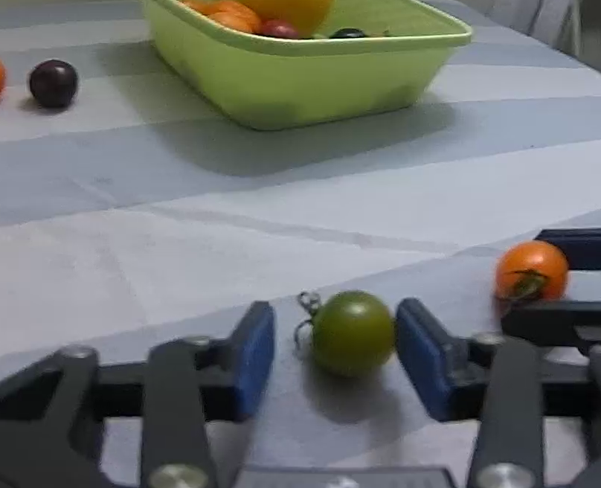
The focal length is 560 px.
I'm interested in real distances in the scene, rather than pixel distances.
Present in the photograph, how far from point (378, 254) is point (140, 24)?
285 mm

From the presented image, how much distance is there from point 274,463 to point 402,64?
0.217 meters

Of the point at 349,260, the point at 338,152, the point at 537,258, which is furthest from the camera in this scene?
the point at 338,152

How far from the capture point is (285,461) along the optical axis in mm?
145

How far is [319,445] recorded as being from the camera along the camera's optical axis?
15.1cm

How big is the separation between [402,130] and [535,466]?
0.260m

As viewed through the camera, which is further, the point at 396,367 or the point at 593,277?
the point at 593,277

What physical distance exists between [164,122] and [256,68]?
0.058 m

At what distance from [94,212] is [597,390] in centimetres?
18.5

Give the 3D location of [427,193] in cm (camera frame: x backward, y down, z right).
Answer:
(-25.8, -2.4, 6.0)

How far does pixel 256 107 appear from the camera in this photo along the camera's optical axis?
0.263 meters

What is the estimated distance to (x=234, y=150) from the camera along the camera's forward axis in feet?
0.847

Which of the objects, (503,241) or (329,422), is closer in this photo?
(329,422)

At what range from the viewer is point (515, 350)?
0.337ft

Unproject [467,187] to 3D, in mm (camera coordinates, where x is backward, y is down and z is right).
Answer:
(-268, -27, 83)

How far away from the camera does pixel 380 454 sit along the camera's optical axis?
5.97 inches

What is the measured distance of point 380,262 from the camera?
21.5 cm

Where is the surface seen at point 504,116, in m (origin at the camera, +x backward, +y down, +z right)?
(-0.345, -0.084, 0.136)

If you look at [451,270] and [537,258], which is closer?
[537,258]

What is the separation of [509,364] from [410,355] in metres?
0.041

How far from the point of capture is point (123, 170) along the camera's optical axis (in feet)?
0.760

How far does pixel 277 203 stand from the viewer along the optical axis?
23.2cm

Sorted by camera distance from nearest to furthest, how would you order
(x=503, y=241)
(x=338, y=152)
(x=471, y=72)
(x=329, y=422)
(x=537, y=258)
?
(x=329, y=422) → (x=537, y=258) → (x=503, y=241) → (x=338, y=152) → (x=471, y=72)
